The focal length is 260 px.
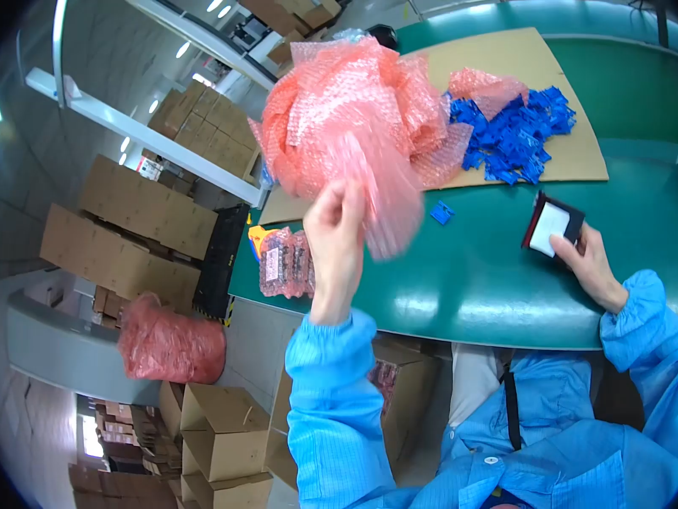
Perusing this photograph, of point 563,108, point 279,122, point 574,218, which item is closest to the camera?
point 574,218

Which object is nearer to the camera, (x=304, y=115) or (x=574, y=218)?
(x=574, y=218)

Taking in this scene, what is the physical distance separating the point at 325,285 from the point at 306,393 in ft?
0.516

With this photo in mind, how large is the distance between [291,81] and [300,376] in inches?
22.46

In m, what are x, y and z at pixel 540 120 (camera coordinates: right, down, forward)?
(0.350, -0.237, 0.312)

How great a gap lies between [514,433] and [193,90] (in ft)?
9.559

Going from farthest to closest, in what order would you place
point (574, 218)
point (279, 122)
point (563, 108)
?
1. point (279, 122)
2. point (563, 108)
3. point (574, 218)

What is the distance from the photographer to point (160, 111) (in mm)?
1900

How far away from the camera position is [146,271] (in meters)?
2.115

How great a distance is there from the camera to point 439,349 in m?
0.993

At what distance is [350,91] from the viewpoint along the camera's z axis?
1.323ft

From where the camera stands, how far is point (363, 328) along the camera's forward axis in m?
0.286

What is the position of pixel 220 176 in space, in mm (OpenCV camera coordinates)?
(-347, -226, 684)

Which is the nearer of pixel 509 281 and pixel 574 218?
pixel 574 218

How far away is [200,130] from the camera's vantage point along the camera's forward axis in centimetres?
209.0

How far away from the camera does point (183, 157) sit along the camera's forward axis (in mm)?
601

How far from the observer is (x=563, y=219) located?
0.707 ft

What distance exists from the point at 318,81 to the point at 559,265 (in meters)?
0.504

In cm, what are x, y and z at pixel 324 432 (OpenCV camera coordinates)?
(-2.2, 23.5, 28.7)

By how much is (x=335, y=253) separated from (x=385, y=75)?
1.176 ft

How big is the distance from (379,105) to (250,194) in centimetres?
51.9

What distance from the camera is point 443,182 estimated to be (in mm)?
414
